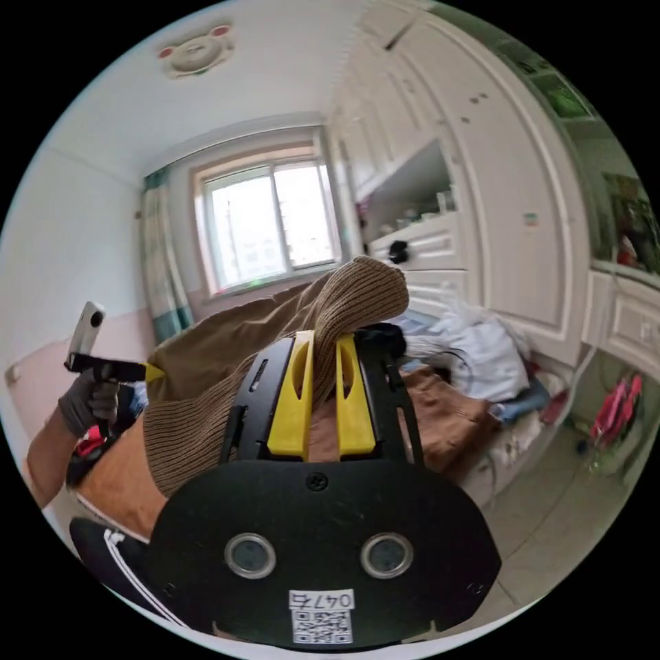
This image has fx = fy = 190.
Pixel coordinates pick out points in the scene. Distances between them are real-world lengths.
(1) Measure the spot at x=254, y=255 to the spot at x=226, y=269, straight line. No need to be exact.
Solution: Roughly 48 centimeters in a straight line.
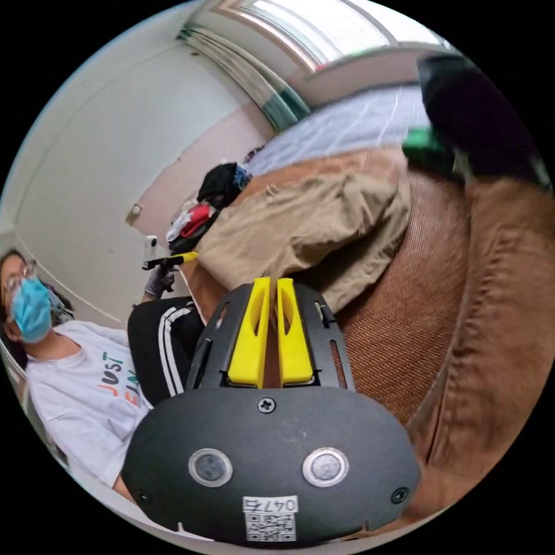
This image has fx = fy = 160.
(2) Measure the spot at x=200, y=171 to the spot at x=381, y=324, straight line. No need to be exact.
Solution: Roughly 231 centimeters in a straight line.
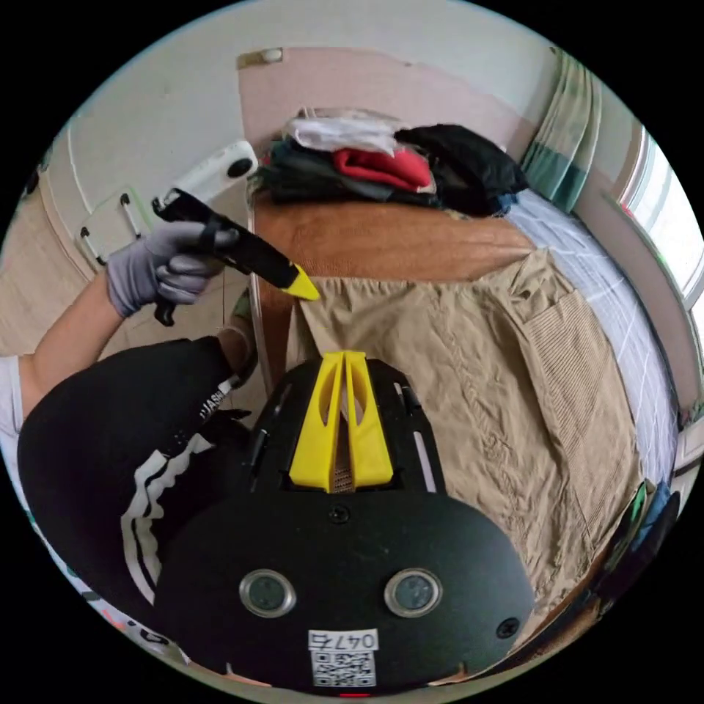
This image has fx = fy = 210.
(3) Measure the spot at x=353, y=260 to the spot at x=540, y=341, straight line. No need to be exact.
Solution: Roughly 40 centimeters in a straight line.
